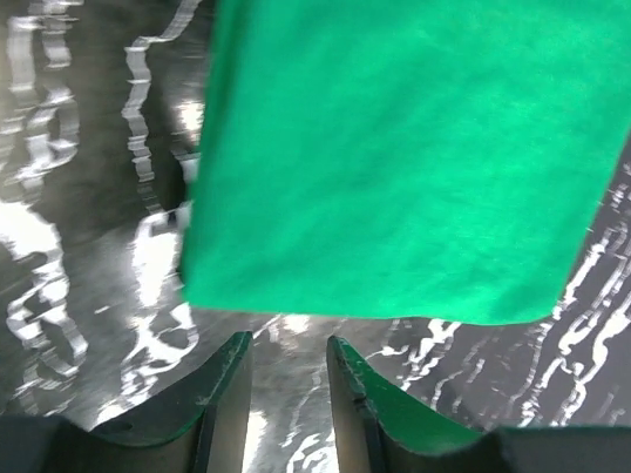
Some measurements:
Q: Relative to the gripper, how far over to the left or right is the green cloth @ (409, 155)?
A: right 4.8 centimeters
Q: Project the fingertip-to-green cloth @ (409, 155) vector onto the approach axis: how long is it?
A: roughly 8.2 centimeters
